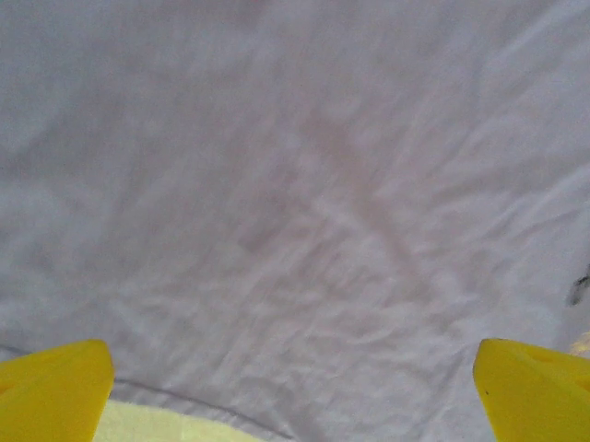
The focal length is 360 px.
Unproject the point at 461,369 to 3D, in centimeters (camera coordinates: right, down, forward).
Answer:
(11.8, 10.2, 24.7)

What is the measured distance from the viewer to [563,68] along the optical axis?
0.683 feet

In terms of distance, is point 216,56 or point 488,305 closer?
point 216,56

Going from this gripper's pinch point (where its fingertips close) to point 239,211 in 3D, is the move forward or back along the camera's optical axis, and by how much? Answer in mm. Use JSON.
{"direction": "forward", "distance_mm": 83}

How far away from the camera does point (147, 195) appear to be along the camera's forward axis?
0.162 m

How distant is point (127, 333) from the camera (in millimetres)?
175

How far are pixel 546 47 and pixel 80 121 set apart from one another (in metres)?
0.243

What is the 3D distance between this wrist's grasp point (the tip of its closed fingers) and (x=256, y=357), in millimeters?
115

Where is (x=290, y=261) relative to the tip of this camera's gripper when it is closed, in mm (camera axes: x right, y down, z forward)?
(0, -15, 97)

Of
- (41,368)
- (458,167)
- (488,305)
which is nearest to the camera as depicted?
(41,368)

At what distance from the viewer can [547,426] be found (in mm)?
69

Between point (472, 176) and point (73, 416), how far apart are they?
8.40 inches

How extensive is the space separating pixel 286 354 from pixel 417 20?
187mm

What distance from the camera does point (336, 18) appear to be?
166 mm

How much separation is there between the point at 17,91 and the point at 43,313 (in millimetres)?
95

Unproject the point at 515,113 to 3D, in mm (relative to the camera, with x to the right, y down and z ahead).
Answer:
(130, -63, 207)

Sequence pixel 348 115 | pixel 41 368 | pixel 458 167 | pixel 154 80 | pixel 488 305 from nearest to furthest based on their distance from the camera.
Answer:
pixel 41 368 < pixel 154 80 < pixel 348 115 < pixel 458 167 < pixel 488 305

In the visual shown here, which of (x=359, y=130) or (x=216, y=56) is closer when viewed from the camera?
(x=216, y=56)

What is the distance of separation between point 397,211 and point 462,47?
91 millimetres

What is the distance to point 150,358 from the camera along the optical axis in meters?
0.181

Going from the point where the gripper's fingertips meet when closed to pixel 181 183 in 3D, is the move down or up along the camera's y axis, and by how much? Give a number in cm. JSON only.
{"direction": "up", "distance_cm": 5.3}

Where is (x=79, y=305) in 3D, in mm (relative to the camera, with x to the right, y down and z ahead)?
(-97, 38, 165)

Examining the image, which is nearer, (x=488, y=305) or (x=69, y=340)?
(x=69, y=340)

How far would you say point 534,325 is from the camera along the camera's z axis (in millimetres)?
257

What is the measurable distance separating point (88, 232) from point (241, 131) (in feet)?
0.269

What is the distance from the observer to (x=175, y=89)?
0.154 m

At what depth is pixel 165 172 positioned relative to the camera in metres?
0.162
